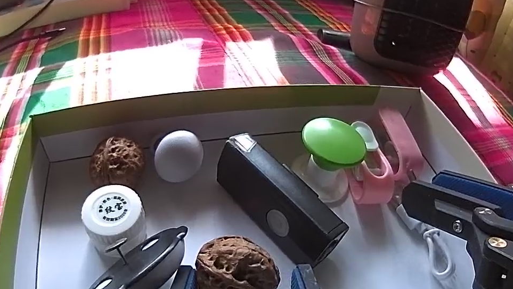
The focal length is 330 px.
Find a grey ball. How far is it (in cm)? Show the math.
Pixel: (179, 155)
Endpoints: (178, 130), (178, 182)
Apparent span = 182 - 130 = 52 px
True span ≈ 2.5 cm
Depth = focal length × true span / apparent span = 330 × 2.5 / 52 = 15.9 cm
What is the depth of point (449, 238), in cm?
16.3
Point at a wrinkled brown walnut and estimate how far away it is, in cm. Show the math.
Pixel: (238, 273)
Endpoints: (198, 278), (279, 269)
Apparent span = √((279 - 198)² + (278 - 269)²) = 81 px
True span ≈ 2.9 cm
Depth = focal length × true span / apparent span = 330 × 2.9 / 81 = 11.8 cm
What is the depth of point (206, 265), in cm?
11.4
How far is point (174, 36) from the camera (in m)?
0.272
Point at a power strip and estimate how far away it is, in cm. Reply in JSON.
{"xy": [71, 6], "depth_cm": 28.5}
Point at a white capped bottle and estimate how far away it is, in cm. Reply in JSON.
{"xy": [112, 213], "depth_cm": 12.8}
